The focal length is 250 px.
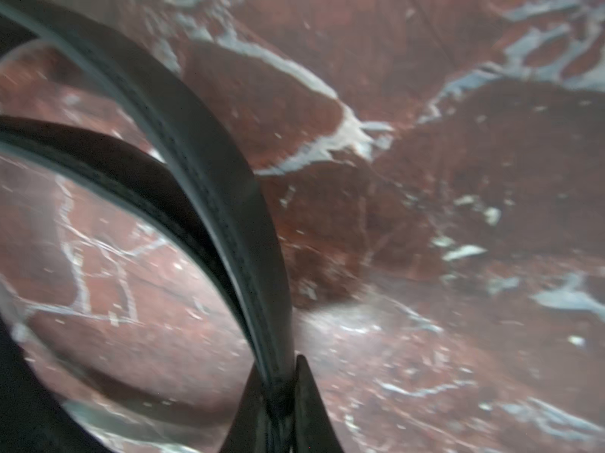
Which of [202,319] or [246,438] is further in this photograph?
[202,319]

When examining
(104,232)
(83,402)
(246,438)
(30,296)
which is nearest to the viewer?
(246,438)

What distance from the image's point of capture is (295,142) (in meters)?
0.092

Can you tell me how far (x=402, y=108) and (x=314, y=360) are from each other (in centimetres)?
10.5

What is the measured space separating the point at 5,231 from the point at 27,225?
0.018 metres

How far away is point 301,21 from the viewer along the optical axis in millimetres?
80

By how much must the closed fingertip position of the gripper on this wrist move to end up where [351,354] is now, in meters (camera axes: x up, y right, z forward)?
(-0.005, 0.030, 0.023)

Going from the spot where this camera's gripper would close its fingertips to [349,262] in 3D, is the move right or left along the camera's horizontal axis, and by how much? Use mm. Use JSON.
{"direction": "right", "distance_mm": 27}

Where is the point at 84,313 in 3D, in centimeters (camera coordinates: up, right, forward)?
(-4.7, -12.6, 13.6)

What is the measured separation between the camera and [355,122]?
88 millimetres

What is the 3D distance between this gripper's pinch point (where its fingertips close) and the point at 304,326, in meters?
0.025

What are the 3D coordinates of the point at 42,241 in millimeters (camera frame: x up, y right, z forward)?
(-7, -139, 123)

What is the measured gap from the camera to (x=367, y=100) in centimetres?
8.5

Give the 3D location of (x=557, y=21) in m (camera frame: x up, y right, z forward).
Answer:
(0.051, 0.067, 0.074)

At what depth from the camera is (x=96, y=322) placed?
0.137 m

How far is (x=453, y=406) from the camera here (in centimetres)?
12.0

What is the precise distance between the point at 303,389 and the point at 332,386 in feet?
0.195

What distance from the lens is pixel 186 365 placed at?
5.39 inches

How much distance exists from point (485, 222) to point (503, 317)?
0.122ft

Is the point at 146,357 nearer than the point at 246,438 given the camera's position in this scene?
No

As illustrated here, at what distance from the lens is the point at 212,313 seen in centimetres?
12.3

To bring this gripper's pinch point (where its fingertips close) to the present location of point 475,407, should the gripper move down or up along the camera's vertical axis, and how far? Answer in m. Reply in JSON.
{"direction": "down", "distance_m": 0.024}

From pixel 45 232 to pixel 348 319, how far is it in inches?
6.21

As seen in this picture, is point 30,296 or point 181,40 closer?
point 181,40

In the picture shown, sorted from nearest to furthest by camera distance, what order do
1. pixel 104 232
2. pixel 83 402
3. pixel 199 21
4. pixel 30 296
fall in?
pixel 199 21, pixel 104 232, pixel 30 296, pixel 83 402

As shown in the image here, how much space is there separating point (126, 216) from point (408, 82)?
12.4 cm

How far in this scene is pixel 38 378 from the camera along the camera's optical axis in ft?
0.524
